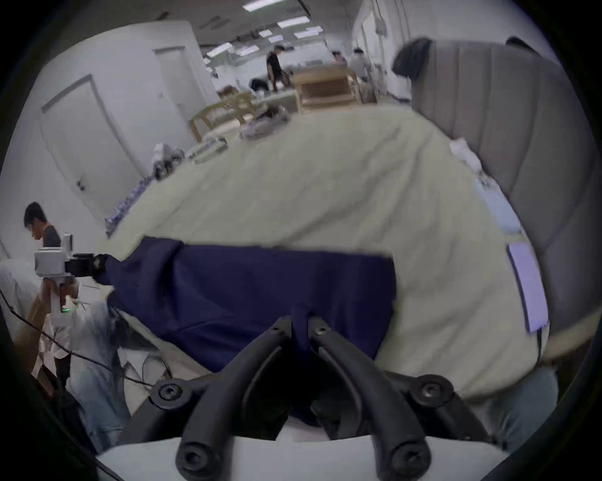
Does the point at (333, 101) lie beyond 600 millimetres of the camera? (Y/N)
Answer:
Y
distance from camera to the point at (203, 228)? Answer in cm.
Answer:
35.9
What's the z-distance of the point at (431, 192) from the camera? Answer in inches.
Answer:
10.6
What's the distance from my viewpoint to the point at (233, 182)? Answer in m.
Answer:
0.450
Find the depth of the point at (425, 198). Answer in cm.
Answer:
26.6
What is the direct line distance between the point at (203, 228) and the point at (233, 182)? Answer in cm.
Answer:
16.4
